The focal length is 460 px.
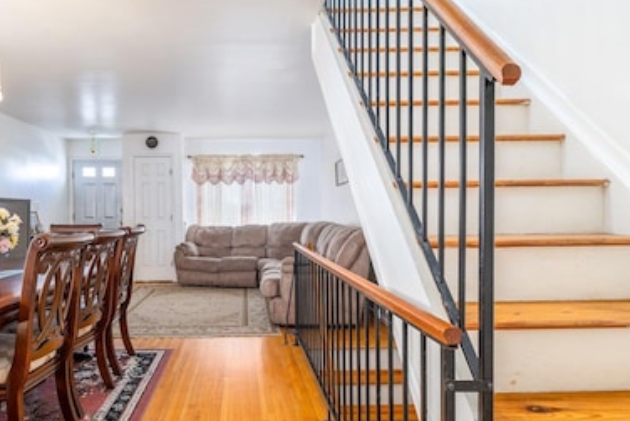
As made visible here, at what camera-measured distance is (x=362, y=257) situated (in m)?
3.34

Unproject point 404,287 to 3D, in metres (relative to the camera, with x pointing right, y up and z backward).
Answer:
(0.28, -0.26, -1.59)

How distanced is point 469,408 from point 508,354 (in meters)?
0.30

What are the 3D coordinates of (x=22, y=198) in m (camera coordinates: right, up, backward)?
(-3.88, 0.16, -5.55)

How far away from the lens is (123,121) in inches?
233

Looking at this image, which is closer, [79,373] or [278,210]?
[79,373]

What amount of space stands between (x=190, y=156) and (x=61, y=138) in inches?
83.5

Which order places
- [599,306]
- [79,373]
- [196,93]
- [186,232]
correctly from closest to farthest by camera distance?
[599,306] < [79,373] < [196,93] < [186,232]

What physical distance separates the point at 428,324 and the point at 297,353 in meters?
2.43

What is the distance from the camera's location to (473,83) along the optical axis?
2710mm

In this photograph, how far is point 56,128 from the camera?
622 centimetres

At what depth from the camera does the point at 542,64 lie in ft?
7.80

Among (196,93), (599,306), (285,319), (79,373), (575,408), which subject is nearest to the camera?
(575,408)

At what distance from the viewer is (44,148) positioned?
6.29 meters

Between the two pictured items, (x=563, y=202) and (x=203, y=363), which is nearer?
(x=563, y=202)

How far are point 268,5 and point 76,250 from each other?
1.82 metres

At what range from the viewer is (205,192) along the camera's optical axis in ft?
24.4

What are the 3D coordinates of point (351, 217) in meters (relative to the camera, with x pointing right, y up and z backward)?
(0.39, -0.09, -5.89)

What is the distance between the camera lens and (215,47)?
3.43 m

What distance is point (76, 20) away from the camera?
9.02ft

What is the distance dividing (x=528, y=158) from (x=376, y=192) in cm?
78

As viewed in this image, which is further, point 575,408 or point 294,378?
point 294,378

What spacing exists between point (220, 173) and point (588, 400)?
6610mm
